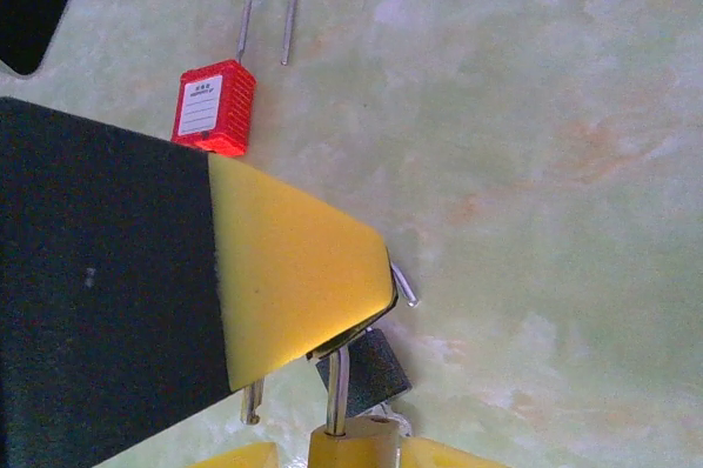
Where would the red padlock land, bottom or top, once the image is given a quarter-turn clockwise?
top
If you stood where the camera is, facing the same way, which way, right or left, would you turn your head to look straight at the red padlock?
left
